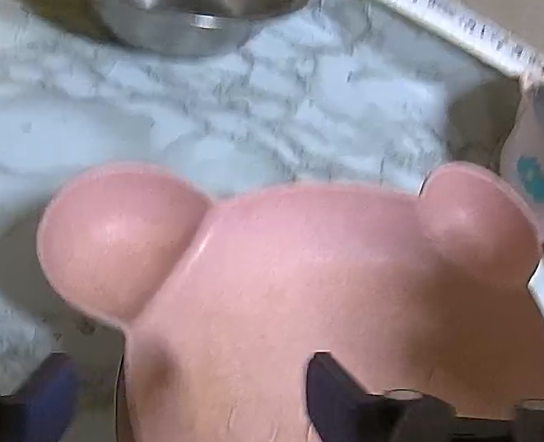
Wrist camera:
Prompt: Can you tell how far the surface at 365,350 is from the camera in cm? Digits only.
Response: 25.9

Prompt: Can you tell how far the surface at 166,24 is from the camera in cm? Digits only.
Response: 35.7

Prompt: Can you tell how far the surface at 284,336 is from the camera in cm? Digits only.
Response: 24.8

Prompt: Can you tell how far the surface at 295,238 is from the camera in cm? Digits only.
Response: 26.0

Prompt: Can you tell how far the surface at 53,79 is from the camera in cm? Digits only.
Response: 35.2

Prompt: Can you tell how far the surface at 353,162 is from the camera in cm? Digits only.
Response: 38.5

